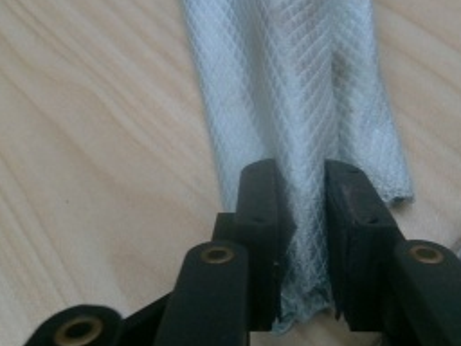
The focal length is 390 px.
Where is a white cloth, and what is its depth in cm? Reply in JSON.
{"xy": [276, 2], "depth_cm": 9.8}
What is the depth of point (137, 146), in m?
0.137
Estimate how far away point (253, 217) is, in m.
0.076
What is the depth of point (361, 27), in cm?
11.5
